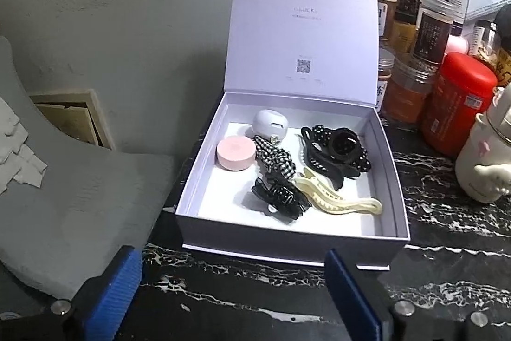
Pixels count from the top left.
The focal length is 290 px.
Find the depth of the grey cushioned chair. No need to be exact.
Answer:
Maybe 67 cm.
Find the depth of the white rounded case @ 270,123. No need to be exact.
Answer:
Maybe 37 cm.
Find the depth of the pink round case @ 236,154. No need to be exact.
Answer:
Maybe 36 cm.
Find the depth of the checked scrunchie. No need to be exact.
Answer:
Maybe 34 cm.
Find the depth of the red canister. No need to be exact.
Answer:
Maybe 31 cm.
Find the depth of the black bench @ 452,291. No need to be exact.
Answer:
Maybe 23 cm.
